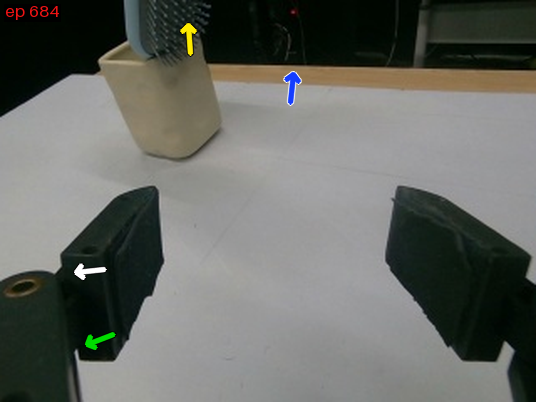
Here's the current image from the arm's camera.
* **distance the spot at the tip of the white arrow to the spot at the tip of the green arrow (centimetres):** 1.6
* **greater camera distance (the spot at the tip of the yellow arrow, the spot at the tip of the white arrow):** spot at the tip of the yellow arrow
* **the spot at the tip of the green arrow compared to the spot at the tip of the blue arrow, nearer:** spot at the tip of the green arrow
